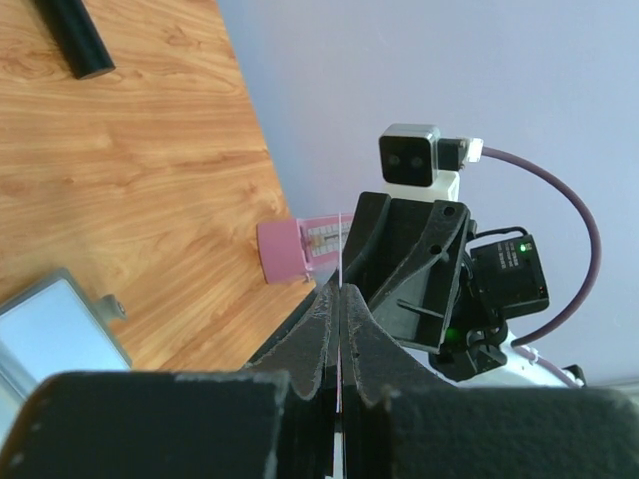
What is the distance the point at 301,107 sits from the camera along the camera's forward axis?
0.774 meters

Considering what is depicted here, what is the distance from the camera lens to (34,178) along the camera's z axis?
14.29 inches

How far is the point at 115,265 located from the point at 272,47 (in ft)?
1.679

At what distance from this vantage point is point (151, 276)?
45.1 centimetres

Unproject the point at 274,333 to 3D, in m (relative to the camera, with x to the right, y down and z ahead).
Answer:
(-0.065, 0.137, 0.636)

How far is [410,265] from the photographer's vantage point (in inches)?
10.06

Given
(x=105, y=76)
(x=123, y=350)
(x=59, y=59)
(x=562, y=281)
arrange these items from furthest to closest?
(x=562, y=281)
(x=105, y=76)
(x=59, y=59)
(x=123, y=350)

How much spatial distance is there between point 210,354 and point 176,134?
271 millimetres

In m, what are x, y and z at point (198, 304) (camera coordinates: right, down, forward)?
(-0.138, 0.075, 0.503)

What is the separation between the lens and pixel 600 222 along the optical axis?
0.677 metres

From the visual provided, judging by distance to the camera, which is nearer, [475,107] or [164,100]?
[164,100]

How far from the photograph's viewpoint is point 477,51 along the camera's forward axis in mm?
665

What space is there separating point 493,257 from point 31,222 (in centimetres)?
37.0

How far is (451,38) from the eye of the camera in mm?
671

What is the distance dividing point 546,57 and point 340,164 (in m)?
0.368

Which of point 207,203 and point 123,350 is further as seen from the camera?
point 207,203

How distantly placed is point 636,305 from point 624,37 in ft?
1.403

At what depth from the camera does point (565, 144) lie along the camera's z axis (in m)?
0.661

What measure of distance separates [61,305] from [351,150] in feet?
1.806

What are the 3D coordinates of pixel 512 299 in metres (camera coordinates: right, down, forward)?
(0.156, 0.048, 0.340)

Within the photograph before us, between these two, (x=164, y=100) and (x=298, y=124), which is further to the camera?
(x=298, y=124)

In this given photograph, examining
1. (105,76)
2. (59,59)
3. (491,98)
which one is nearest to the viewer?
(59,59)

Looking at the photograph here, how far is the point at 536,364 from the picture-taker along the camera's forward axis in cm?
45.5
